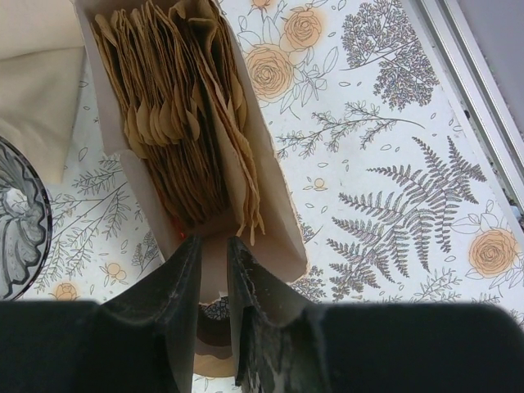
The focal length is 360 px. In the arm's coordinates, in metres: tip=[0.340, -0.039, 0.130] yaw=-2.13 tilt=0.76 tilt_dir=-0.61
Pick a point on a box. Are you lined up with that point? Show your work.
Box: pixel (277, 250)
Going straight down, the gripper lands at: (211, 228)
Offset right in the picture ≈ 0.030 m
Offset up in the picture ≈ -0.006 m
Picture right, in the arm's axes = (cos(yaw), sin(yaw)) = (cos(-2.13), sin(-2.13)) = (-0.531, -0.848)
Picture up, in the arm's axes = (-sin(yaw), cos(yaw)) = (0.848, -0.531)
Move = offset right × picture right + offset up × picture up = 0.030 × (-0.531, -0.848) + (-0.006) × (0.848, -0.531) = (-0.021, -0.022) m
New position = tip + move = (0.340, -0.039) + (-0.021, -0.022) = (0.319, -0.061) m
Length of the move = √((-0.021)² + (-0.022)²) = 0.030 m
Lined up (within 0.02 m)? 0.030 ≥ 0.02, so no
